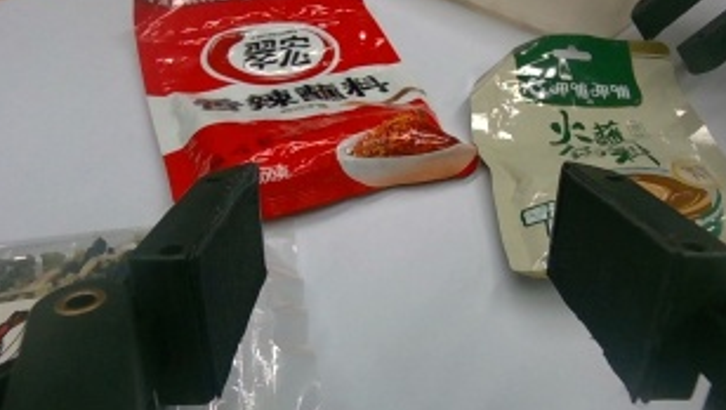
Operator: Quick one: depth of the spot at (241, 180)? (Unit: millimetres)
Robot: around 102 mm
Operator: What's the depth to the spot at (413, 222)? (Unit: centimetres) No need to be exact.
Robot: around 24 cm
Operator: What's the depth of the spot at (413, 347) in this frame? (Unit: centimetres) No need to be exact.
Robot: around 19 cm
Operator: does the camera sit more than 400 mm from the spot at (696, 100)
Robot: nope
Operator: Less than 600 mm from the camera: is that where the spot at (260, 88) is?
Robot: yep
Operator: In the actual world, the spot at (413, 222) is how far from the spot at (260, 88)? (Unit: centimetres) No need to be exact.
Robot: around 13 cm
